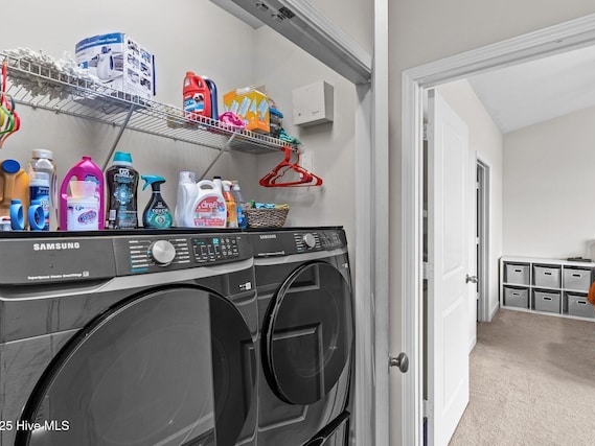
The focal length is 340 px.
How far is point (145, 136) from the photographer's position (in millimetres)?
1431

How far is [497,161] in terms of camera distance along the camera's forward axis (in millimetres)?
5053

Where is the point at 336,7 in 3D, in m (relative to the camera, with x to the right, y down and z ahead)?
(0.13, -0.69, 1.08)

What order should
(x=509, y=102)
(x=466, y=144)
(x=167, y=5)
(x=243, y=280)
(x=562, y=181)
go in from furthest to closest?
(x=562, y=181) > (x=509, y=102) > (x=466, y=144) > (x=167, y=5) > (x=243, y=280)

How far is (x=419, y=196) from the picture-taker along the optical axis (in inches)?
64.2

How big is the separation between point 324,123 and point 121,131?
88cm

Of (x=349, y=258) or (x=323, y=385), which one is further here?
(x=349, y=258)

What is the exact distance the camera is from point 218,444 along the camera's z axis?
823 millimetres

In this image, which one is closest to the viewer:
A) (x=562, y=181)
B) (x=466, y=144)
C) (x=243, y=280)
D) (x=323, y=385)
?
(x=243, y=280)

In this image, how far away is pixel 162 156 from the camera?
1.49 m

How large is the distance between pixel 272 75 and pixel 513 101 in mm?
3644

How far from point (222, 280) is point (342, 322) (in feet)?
1.97

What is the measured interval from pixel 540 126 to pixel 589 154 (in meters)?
0.77

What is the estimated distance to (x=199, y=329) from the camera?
0.79m

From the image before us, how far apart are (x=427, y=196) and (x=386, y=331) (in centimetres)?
108

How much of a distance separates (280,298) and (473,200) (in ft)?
9.39

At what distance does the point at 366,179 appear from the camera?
126 centimetres

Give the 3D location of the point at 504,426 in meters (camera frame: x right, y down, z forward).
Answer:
(1.39, 1.37, 2.23)

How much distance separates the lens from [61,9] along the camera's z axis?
1.18 m

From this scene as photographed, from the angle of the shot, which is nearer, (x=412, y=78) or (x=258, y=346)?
(x=258, y=346)

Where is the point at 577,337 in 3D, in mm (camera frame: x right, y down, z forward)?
(3236, 1327, 3800)

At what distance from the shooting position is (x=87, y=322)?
63 centimetres

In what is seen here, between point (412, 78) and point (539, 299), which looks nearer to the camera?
point (412, 78)
